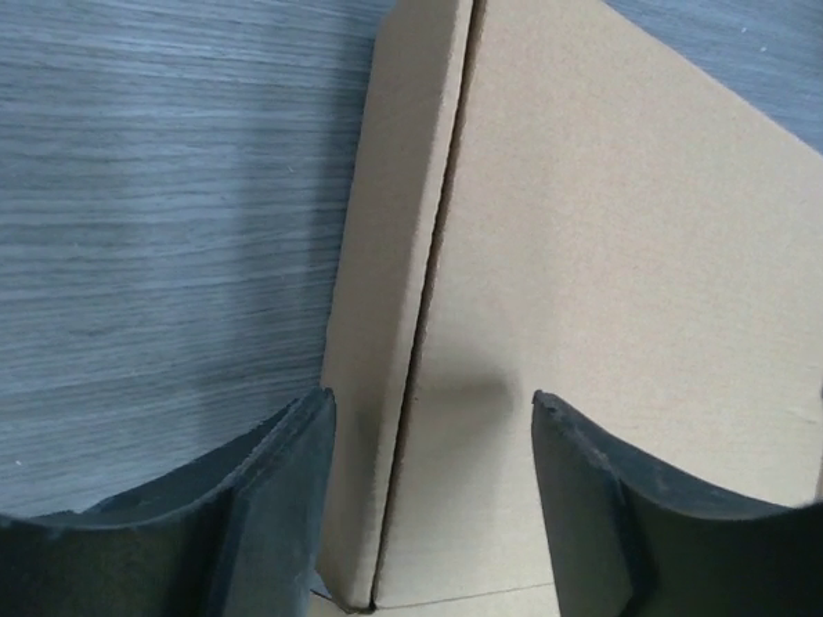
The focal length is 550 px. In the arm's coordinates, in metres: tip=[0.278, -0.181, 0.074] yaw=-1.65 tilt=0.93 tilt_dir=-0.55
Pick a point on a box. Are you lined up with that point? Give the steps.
Box: pixel (583, 224)
Where the gripper would land if it went straight down: (431, 401)
Offset right in the image ~ 0.047 m
Offset up in the image ~ 0.050 m
Image right, in the arm's axes = (cos(yaw), sin(yaw)) = (cos(-1.65), sin(-1.65)) = (-0.079, -0.997)
Image up, in the arm's axes = (-sin(yaw), cos(yaw)) = (0.997, -0.079)
Move = offset right * image right + offset up * image up = 0.047 * (-0.079, -0.997) + 0.050 * (0.997, -0.079) = (0.046, -0.051) m
New position = tip + move = (0.278, -0.181) + (0.046, -0.051) = (0.324, -0.232) m
Length of the move = sqrt(0.046**2 + (-0.051)**2) = 0.069 m
Lined up (within 0.02 m)? 0.069 >= 0.02, so no
